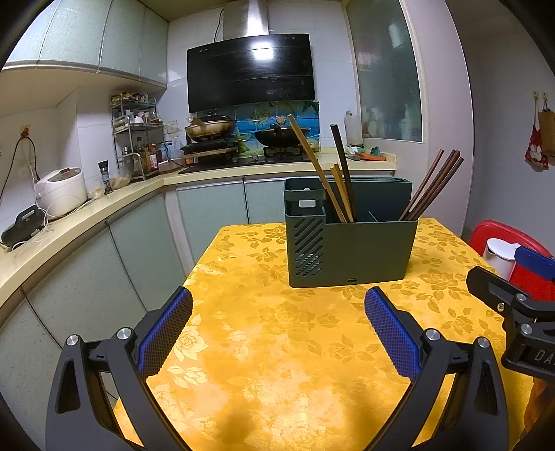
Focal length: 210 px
| the yellow floral tablecloth at <278, 347> distance to camera | 238 millimetres. |
| farthest of the point at <279, 172> and the dark green utensil holder at <350, 252> | The point at <279, 172>. |
| the stove at <247, 163> to the yellow floral tablecloth at <278, 347> dist | 928 millimetres. |
| straight-line distance the dark green utensil holder at <350, 252> to the point at <391, 183> | 128 millimetres. |
| farther from camera (the point at <334, 129> vs the stove at <247, 163>) | The stove at <247, 163>. |
